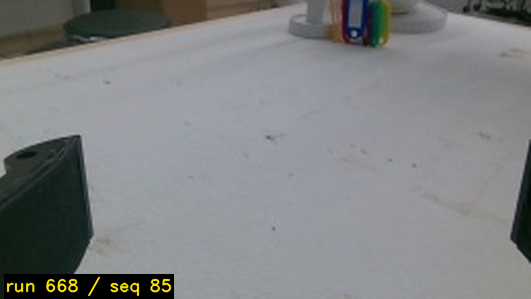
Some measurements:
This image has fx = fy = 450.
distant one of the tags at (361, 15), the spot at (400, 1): The spot at (400, 1).
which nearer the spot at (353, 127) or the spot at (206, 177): The spot at (206, 177).
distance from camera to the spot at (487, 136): 30.5 cm.
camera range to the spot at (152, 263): 18.5 cm.
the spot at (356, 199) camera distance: 23.3 cm.
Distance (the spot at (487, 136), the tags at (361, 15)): 22.1 cm.
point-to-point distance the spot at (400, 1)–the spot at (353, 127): 32.1 cm.
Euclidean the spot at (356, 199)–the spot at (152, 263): 10.7 cm.
